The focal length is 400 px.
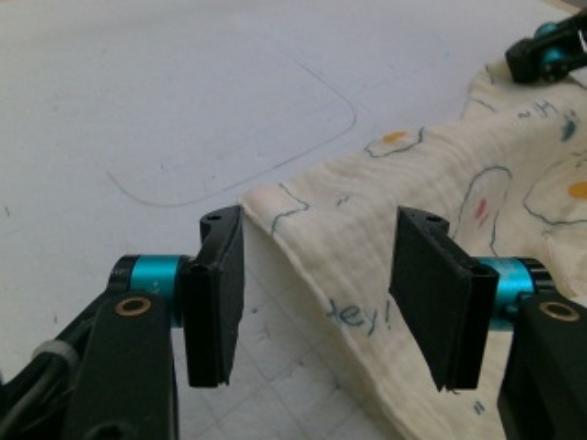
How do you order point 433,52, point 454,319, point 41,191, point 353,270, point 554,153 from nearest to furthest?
point 454,319 → point 353,270 → point 41,191 → point 554,153 → point 433,52

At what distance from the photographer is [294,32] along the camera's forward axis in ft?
0.97

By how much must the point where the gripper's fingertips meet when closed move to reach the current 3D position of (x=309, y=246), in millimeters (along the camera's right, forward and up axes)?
(-1, 31, -3)

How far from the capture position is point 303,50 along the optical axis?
279 mm

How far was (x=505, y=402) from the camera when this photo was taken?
0.235ft

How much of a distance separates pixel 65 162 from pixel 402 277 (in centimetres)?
15.9

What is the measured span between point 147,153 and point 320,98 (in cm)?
11.0

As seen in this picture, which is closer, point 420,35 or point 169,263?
point 169,263

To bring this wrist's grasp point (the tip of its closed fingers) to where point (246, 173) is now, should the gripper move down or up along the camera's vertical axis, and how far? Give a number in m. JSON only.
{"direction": "up", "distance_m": 0.029}

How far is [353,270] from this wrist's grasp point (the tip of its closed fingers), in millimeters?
37

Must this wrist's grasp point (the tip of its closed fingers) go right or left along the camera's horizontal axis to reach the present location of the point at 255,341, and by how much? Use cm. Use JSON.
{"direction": "left", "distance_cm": 2.0}

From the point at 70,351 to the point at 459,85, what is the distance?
289 millimetres

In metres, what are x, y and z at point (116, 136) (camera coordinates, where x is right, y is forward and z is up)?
(-0.088, 0.193, 0.041)

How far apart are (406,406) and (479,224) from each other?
0.10 m

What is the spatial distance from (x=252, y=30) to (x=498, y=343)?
9.97 inches

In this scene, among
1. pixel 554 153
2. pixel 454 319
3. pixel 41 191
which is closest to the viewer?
pixel 454 319

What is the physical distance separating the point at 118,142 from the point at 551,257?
0.21 m

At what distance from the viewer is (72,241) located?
0.15 meters

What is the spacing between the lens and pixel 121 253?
151mm

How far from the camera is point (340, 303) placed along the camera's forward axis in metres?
0.14

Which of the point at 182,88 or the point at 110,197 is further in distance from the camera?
the point at 182,88

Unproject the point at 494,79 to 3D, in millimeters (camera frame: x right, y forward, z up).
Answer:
(144, 289, 101)

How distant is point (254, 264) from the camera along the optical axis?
0.518ft

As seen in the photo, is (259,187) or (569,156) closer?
(259,187)

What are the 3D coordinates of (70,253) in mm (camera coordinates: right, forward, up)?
(-85, 147, -13)

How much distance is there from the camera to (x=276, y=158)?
200mm

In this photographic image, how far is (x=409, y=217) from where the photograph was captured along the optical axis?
0.10m
